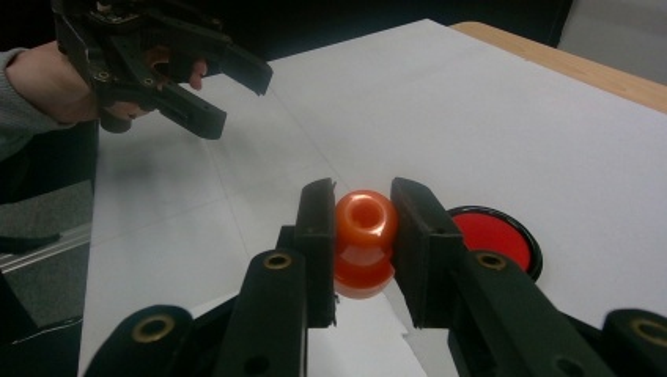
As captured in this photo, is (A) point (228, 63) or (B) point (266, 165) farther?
(B) point (266, 165)

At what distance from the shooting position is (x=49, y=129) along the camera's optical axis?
0.27 meters

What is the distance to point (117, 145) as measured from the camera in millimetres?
357

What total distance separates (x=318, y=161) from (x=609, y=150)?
247mm

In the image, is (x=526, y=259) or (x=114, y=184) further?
(x=114, y=184)

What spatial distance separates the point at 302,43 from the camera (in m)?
0.57

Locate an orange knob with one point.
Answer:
(362, 236)

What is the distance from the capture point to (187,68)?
0.27 meters

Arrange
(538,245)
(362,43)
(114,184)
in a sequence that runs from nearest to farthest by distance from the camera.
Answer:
(538,245), (114,184), (362,43)

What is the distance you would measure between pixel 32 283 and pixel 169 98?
131.2 centimetres

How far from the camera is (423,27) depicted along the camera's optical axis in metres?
0.52

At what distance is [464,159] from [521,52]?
11.13 inches

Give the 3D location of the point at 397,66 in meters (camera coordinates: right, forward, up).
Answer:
(0.082, 0.434, 0.154)

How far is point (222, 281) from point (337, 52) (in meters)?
0.37

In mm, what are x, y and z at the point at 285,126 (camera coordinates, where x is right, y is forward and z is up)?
(-49, 357, 64)

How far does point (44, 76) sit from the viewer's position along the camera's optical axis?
0.758ft

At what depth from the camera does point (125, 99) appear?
0.646 feet

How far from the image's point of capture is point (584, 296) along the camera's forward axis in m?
0.20
